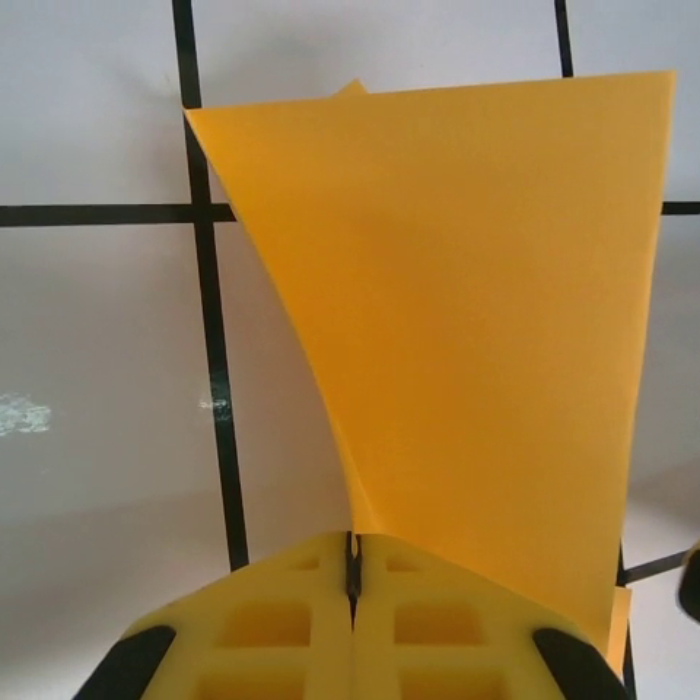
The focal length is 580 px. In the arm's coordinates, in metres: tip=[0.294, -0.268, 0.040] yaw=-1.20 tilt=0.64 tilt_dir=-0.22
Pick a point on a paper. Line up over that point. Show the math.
Paper: at (454, 239)
Spot straight below the gripper: (295, 521)
Gap right in the picture ≈ 0.018 m
Gap up in the picture ≈ 0.054 m
Picture right, in the arm's axes = (cos(yaw), sin(yaw)) = (cos(-1.20), sin(-1.20)) = (0.362, -0.932)
Picture up, in the arm's axes = (-sin(yaw), cos(yaw)) = (0.932, 0.362)
Move = gap right * picture right + gap up * picture up = 0.018 * (0.362, -0.932) + 0.054 * (0.932, 0.362) = (0.057, 0.003) m
Target = tip + move = (0.294, -0.268) + (0.057, 0.003) = (0.351, -0.265) m
Length of the move = sqrt(0.057^2 + 0.003^2) = 0.057 m
Lined up already (within 0.02 m)? 0.057 >= 0.02, so no
